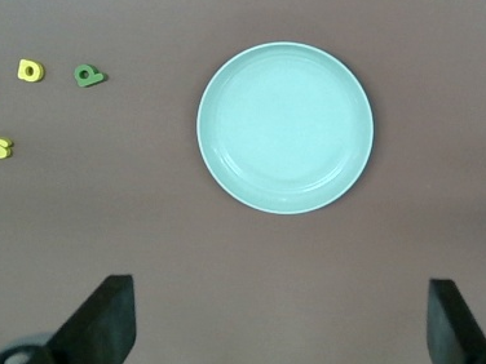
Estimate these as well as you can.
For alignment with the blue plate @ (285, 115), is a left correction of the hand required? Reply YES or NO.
YES
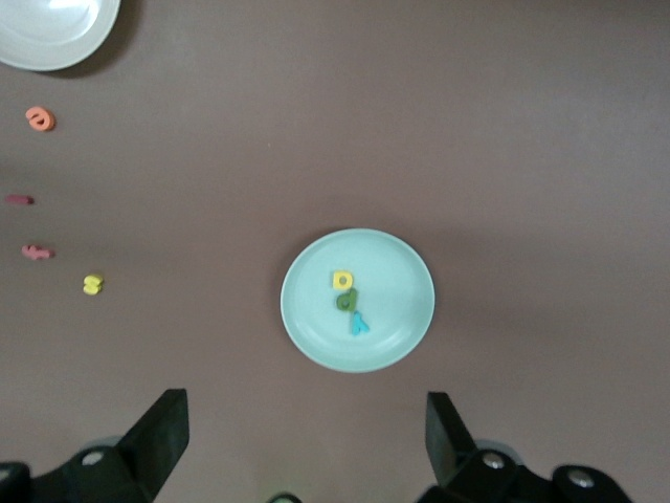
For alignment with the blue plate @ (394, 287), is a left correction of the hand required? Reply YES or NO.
NO
